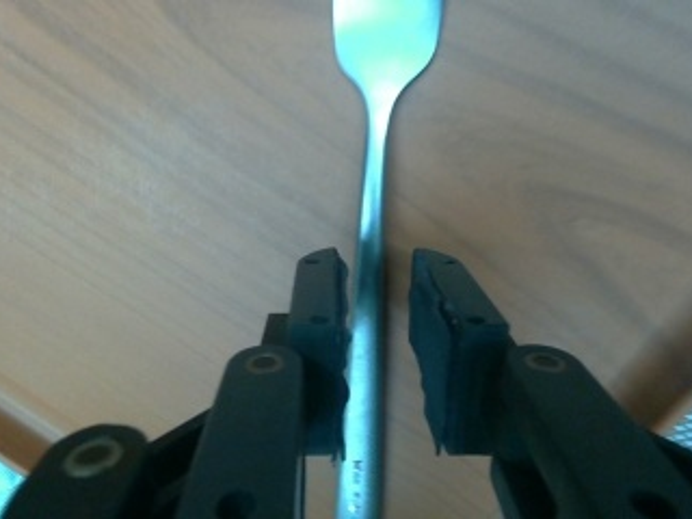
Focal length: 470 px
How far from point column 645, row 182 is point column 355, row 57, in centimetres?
7.0 centimetres or so.
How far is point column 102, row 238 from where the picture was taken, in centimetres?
Roughly 13.4 centimetres from the viewpoint.
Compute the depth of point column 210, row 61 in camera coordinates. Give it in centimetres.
Roughly 11.6 centimetres from the viewpoint.
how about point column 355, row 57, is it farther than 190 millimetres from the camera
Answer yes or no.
no
